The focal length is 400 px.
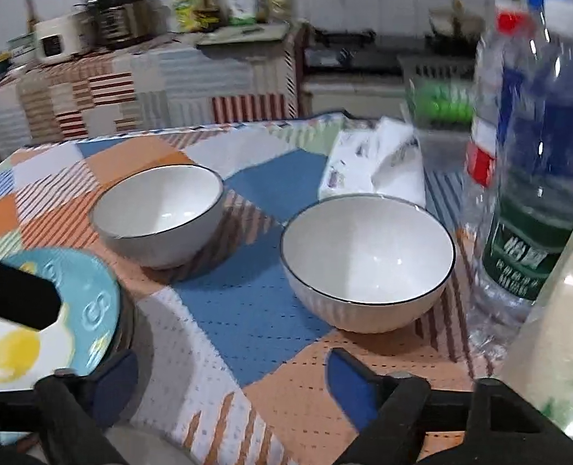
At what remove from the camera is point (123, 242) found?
30.1 centimetres

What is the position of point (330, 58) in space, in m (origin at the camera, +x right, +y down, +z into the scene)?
(0.158, -0.576, 1.272)

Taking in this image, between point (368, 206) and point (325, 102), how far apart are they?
1053mm

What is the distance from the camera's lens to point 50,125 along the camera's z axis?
1.417m

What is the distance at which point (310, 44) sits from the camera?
52.60 inches

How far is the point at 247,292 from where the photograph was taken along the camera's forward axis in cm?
32.7

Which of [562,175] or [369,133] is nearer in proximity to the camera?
[562,175]

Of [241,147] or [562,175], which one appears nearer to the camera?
[562,175]

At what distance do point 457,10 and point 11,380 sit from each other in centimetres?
158.3

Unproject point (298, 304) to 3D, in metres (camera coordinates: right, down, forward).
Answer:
(0.010, 0.055, 0.313)

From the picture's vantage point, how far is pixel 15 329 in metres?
0.272

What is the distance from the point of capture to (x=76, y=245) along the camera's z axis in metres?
0.402

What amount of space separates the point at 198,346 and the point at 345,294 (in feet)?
0.381

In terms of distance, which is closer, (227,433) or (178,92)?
(227,433)

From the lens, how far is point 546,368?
0.379 ft

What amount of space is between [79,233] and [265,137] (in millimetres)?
286

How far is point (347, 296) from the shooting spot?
30.8 centimetres

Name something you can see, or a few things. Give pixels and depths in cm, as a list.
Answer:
- tissue pack (374, 159): 36.7 cm
